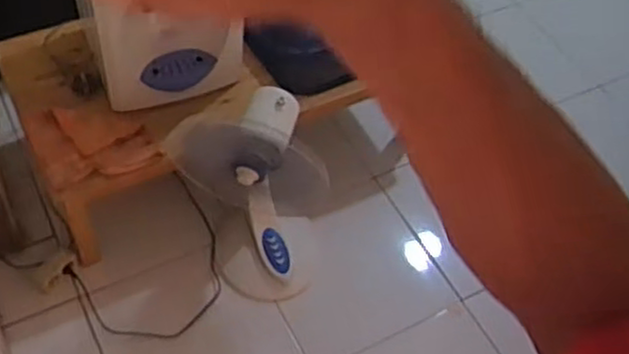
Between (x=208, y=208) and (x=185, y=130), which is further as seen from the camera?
(x=208, y=208)

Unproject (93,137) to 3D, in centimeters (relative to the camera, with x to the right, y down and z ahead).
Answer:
(-47.0, -8.4, 157.2)

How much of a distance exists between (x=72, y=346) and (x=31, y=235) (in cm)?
39.5

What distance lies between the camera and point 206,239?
1.787 metres

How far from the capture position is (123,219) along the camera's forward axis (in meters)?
1.733

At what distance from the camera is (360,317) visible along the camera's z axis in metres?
1.594

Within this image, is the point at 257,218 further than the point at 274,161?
Yes

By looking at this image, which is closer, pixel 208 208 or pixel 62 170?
pixel 62 170

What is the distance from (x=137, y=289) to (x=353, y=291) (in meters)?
0.520

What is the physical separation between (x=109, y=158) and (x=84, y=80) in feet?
0.777

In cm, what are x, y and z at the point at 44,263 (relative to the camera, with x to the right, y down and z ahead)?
(-62.2, 20.0, 169.9)

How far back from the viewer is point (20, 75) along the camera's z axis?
168.3 cm

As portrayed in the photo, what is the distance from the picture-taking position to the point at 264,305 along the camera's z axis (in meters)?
1.713

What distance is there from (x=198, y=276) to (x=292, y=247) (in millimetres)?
243

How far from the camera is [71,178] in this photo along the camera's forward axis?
5.026 feet

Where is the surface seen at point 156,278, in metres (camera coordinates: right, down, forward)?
(-0.373, 0.240, 1.752)

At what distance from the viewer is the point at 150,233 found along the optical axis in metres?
1.753

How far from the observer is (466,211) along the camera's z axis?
0.301 m

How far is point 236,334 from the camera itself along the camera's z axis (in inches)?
67.56

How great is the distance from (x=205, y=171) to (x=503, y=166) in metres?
1.287

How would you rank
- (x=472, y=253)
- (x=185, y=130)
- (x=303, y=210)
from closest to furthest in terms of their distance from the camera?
(x=472, y=253) < (x=185, y=130) < (x=303, y=210)

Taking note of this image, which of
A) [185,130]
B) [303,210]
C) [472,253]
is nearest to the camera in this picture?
[472,253]

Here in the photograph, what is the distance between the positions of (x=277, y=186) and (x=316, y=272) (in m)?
0.211
